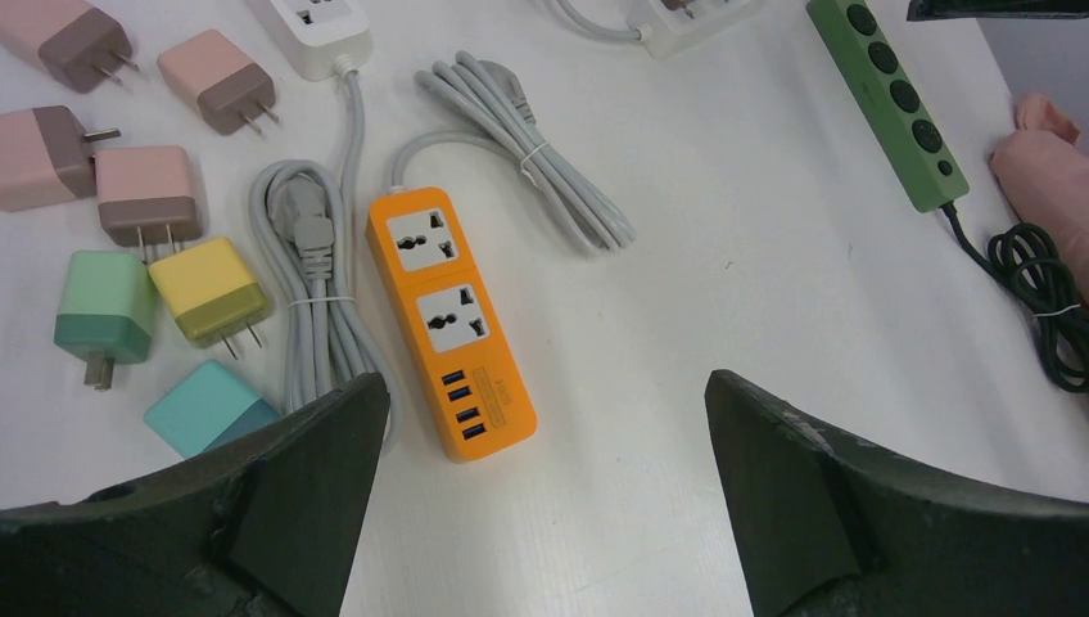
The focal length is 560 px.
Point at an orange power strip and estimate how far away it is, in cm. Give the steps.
Pixel: (474, 388)
Endpoints: (401, 193), (497, 450)
Size in pixels = sqrt((497 - 401)^2 + (450 - 193)^2) = 274 px
Physical size: about 15.6 cm
Depth = focal length * physical size / size in pixels = 560 * 15.6 / 274 = 31.9 cm
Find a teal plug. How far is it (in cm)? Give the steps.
Pixel: (103, 328)
Endpoints: (91, 384), (120, 252)
Size in pixels = sqrt((120 - 91)^2 + (384 - 252)^2) = 135 px
Physical size: about 6.2 cm
Depth = focal length * physical size / size in pixels = 560 * 6.2 / 135 = 25.7 cm
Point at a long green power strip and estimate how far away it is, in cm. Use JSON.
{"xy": [917, 151], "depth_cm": 52.0}
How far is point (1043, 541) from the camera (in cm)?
4.8
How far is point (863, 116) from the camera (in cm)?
55.0
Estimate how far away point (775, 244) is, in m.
0.457
